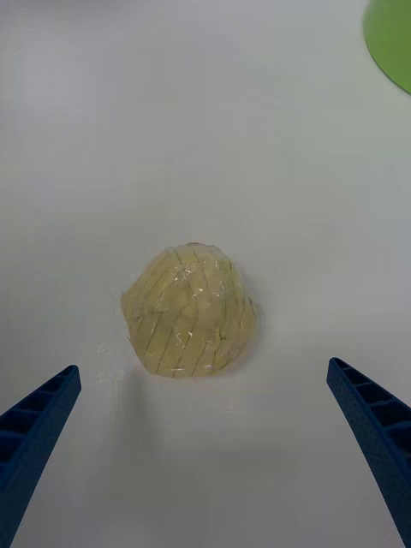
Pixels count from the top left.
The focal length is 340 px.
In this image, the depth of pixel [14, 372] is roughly 19 cm.
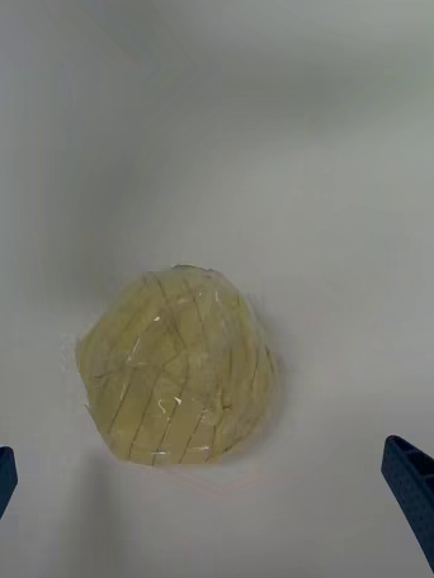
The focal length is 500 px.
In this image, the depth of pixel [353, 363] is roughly 21 cm.
